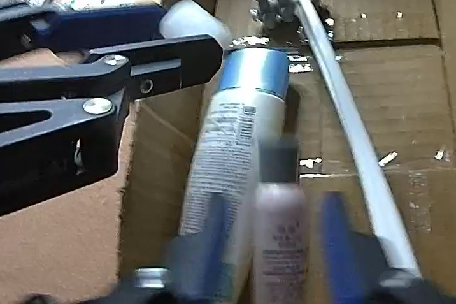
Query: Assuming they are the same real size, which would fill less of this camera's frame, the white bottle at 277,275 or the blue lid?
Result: The blue lid.
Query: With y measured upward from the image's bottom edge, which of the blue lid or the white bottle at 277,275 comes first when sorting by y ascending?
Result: The white bottle.
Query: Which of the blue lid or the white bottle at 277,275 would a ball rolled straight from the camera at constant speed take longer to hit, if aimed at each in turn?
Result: The blue lid.
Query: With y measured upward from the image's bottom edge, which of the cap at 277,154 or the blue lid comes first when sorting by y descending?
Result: The blue lid.
